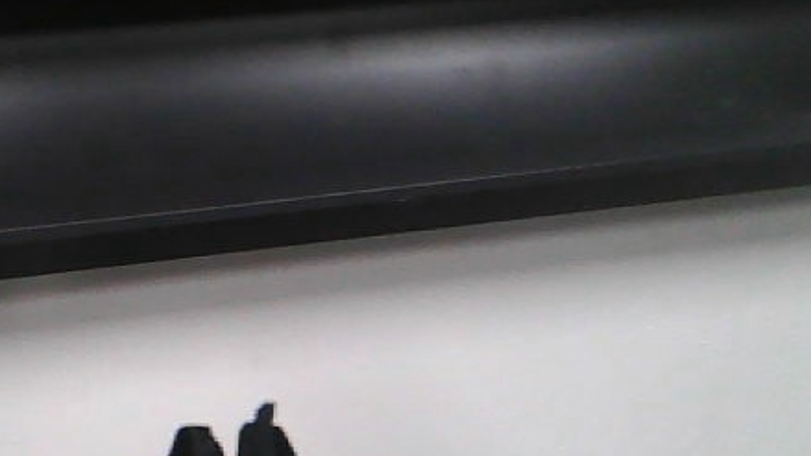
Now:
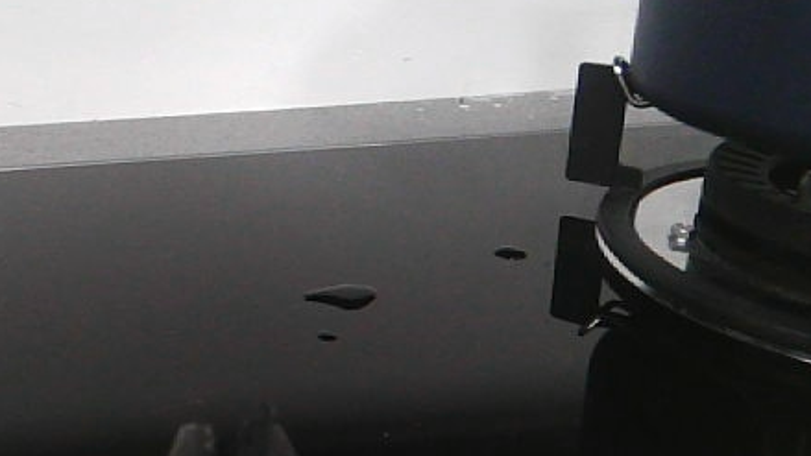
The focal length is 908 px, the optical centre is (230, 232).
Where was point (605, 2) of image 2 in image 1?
out of view
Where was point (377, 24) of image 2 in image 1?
out of view
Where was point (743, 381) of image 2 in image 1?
out of view
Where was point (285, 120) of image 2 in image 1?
out of view
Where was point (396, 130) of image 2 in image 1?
out of view
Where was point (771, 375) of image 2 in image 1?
out of view
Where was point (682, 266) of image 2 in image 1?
out of view
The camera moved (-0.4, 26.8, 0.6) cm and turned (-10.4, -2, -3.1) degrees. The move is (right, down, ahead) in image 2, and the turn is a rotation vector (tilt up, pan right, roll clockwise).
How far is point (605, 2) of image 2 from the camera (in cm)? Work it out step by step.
Same point in image 1: out of view, so can't triangulate
Estimated depth: about 55.4 cm
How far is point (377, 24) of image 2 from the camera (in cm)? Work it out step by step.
Same point in image 1: out of view, so can't triangulate
Estimated depth: about 54.6 cm
